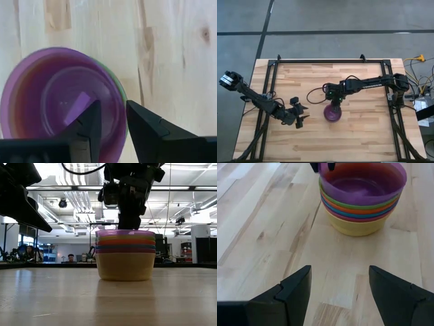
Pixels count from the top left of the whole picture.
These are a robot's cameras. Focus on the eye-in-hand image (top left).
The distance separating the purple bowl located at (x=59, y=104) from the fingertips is 6.4 centimetres.
